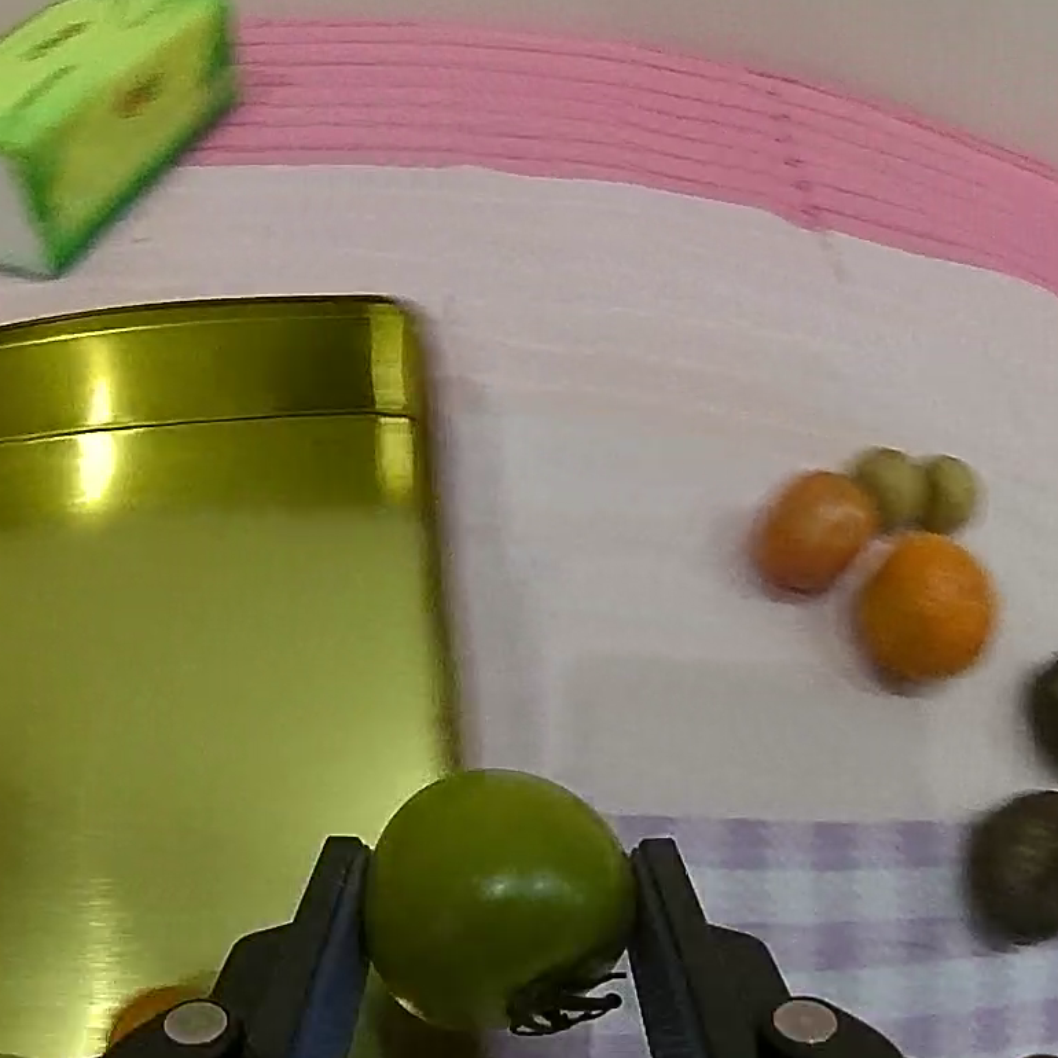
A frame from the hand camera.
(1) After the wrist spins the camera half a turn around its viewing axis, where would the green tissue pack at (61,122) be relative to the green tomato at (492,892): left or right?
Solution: Right
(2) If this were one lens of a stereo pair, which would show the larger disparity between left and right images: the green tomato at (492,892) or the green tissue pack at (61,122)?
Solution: The green tomato
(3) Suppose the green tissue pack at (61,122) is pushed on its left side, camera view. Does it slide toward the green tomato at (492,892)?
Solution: Yes
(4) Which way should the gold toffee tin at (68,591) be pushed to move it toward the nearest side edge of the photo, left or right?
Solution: Left
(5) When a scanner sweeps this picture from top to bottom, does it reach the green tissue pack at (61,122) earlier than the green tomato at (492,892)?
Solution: Yes
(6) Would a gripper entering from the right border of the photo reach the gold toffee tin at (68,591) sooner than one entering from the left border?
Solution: No
